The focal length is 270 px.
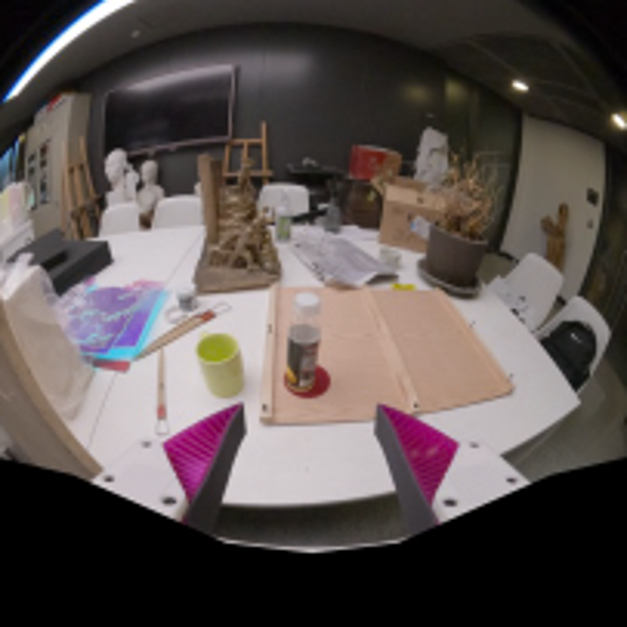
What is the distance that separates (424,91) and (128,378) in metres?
3.45

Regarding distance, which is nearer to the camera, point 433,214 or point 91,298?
point 91,298

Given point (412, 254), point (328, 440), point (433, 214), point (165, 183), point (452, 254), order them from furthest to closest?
point (165, 183) > point (412, 254) > point (433, 214) > point (452, 254) > point (328, 440)

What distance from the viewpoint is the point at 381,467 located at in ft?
1.22

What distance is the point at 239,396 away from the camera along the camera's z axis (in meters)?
0.47

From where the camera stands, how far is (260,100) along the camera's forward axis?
1.93 metres

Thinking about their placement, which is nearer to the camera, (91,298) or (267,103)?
(91,298)

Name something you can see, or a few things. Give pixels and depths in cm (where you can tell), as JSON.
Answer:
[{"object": "wooden model", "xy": [239, 236], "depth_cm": 78.5}, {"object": "white table", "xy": [307, 458], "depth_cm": 38.3}, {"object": "green cup", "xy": [220, 359]}, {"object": "clear bottle", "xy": [304, 341]}, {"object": "tan board", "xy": [399, 350], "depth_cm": 60.6}]

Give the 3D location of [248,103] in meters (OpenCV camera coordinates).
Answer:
(-0.622, -2.000, 1.929)

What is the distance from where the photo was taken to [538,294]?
4.025 feet

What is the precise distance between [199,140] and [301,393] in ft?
8.23

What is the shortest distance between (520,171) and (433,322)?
4208mm

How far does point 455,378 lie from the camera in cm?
53.7

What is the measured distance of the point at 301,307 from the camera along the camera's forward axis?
0.38m

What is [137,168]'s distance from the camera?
202.2 centimetres

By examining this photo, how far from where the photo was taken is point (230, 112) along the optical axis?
1877 mm

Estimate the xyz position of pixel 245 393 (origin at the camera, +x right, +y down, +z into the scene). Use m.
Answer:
(-0.127, 0.151, 0.481)

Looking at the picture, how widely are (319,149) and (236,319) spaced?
7.706 ft
